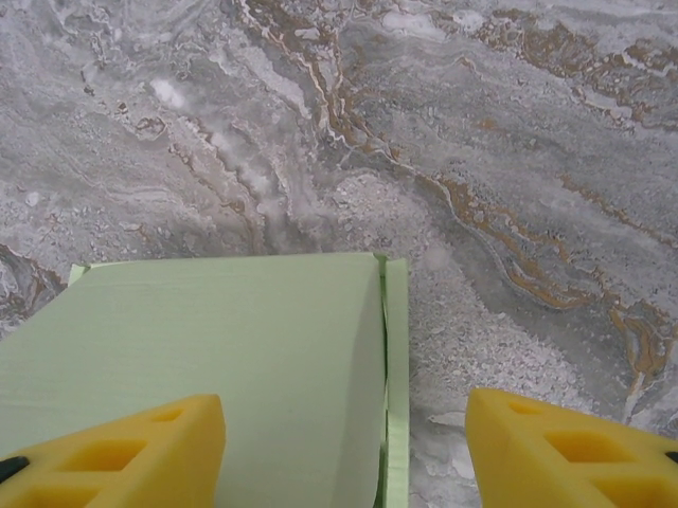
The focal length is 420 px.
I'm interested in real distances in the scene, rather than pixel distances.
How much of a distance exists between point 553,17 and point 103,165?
0.911 feet

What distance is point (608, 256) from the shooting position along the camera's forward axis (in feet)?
0.603

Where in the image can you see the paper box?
[213, 350]

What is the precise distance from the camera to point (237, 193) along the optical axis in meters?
0.236

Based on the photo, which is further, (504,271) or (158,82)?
(158,82)

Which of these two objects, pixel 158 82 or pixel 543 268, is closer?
pixel 543 268

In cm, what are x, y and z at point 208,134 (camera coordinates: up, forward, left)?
(7.3, 25.0, 8.0)

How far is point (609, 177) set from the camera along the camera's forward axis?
7.53 inches

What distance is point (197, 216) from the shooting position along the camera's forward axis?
23.9 centimetres

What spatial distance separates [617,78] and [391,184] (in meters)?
0.121

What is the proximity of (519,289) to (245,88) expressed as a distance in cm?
19.3

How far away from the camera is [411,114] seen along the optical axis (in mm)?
222

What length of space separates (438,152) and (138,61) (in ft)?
0.698

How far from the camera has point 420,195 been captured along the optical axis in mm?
211

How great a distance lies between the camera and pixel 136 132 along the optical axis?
26.4 cm

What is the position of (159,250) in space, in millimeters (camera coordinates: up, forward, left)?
(2, 240, 105)

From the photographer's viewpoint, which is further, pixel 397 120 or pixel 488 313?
pixel 397 120

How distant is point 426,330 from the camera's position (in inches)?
7.68
